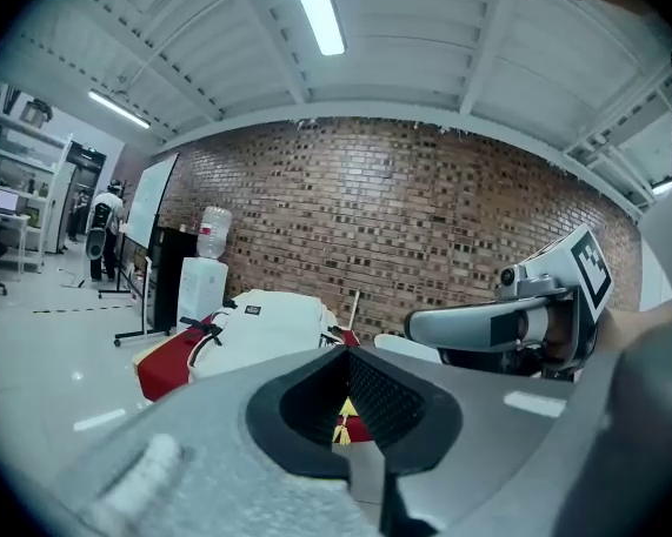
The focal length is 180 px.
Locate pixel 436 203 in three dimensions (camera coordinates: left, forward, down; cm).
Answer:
(-75.2, 117.5, -48.7)

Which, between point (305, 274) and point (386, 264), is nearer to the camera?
point (386, 264)

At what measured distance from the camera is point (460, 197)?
1.127 metres

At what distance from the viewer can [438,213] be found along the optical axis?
1170mm

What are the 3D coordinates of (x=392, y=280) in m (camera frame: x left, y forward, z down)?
(-0.407, 1.241, 0.087)

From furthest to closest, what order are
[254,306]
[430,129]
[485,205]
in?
[430,129]
[485,205]
[254,306]

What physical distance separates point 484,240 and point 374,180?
3.183 ft

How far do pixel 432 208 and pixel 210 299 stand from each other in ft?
6.311

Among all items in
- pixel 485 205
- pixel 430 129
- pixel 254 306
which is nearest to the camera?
pixel 254 306

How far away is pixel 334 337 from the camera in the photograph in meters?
0.499

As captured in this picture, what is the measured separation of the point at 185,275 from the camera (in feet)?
4.104

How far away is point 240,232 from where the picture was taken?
61.60 inches

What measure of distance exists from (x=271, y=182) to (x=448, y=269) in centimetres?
167.7

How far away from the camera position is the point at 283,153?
1497 mm

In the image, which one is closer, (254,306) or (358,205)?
(254,306)

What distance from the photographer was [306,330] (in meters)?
0.461

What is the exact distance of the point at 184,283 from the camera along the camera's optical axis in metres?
1.254

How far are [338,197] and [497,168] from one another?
140.8 cm

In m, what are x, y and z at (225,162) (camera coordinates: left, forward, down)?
(1.288, 1.679, -1.205)

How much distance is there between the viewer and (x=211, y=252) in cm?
134.6

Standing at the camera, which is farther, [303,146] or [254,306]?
[303,146]

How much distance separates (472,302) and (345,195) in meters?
1.273

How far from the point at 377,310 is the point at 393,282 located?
0.784ft
